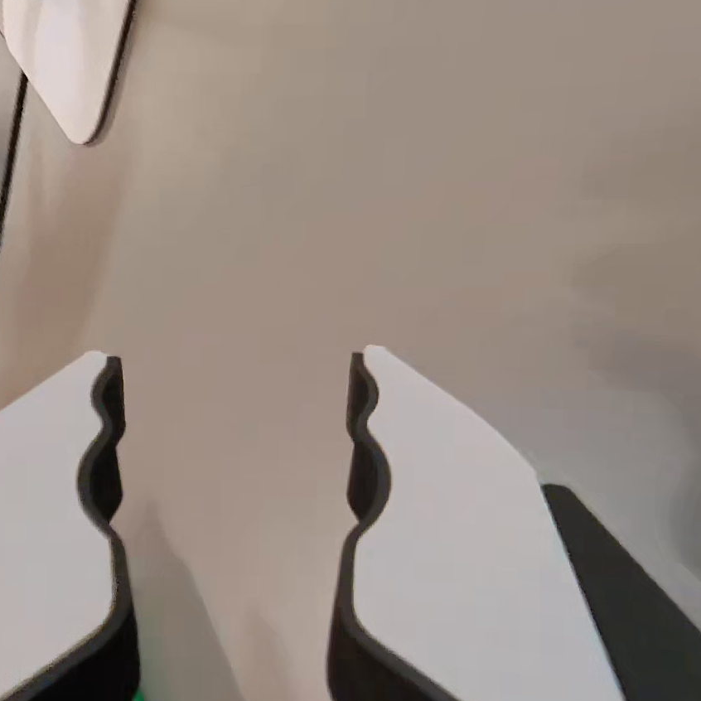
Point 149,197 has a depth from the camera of 29.1 centimetres.
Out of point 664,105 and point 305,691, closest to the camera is point 664,105.
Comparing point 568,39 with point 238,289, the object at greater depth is point 238,289.
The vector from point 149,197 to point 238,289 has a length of 8.0 centimetres.
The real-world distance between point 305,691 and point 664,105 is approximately 19.8 centimetres.
